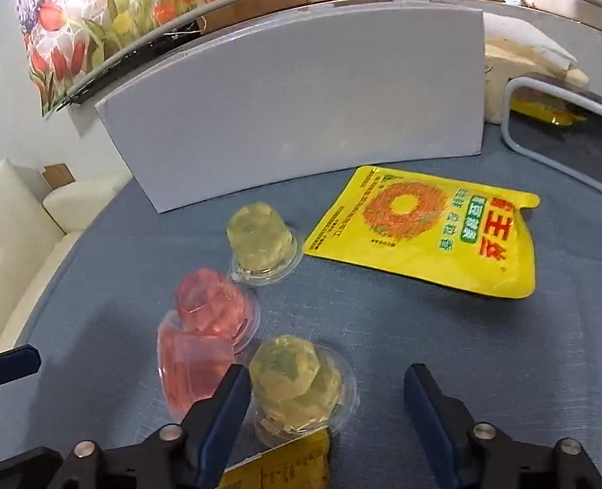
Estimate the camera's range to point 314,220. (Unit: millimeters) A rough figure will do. 202 millimetres
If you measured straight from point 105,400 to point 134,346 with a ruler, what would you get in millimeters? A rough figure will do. 41 millimetres
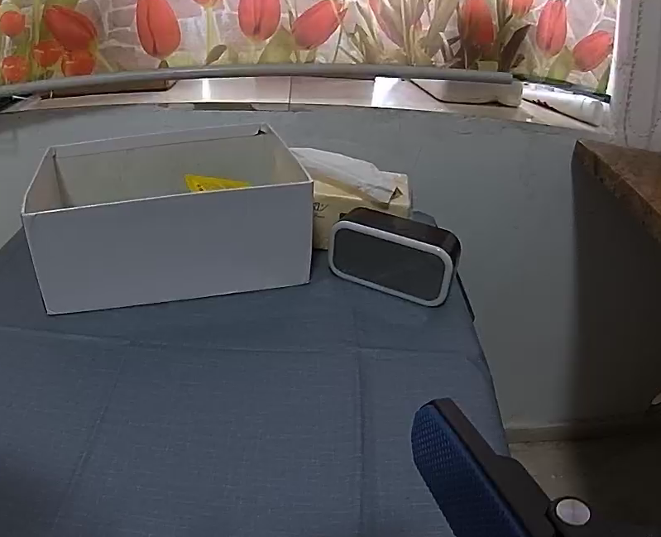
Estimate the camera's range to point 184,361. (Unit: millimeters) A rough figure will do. 436 millimetres
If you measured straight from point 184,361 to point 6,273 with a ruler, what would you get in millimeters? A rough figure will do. 279 millimetres
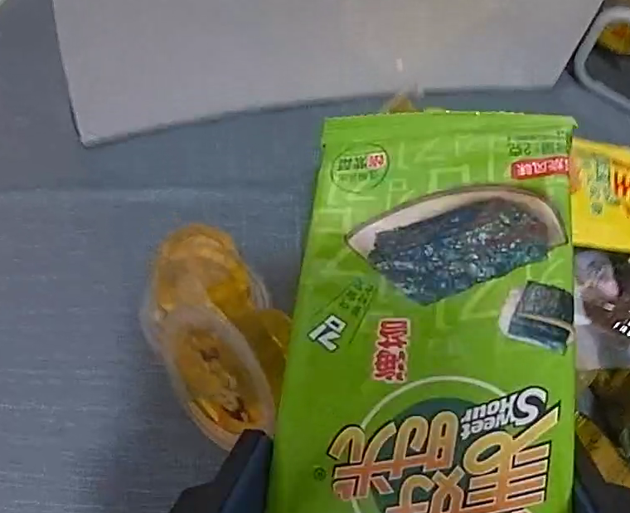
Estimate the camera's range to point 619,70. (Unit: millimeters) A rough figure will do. 290 millimetres
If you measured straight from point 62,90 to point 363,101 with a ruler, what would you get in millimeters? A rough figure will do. 163 millimetres
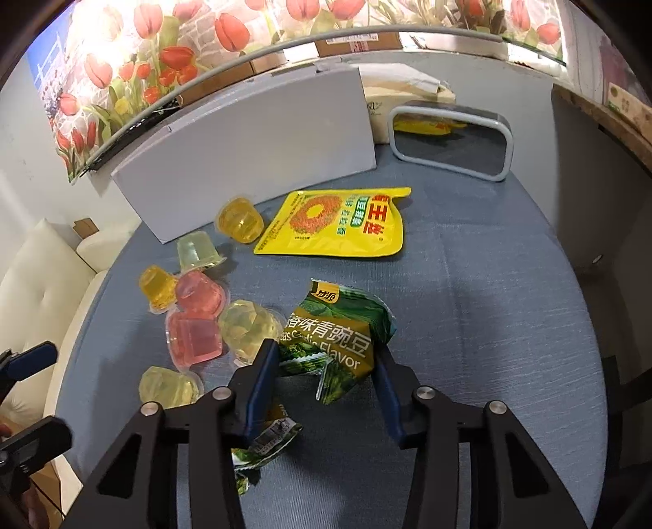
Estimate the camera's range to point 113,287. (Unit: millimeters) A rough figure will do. 259 millimetres
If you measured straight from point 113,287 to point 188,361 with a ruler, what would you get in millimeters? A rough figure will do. 229 millimetres
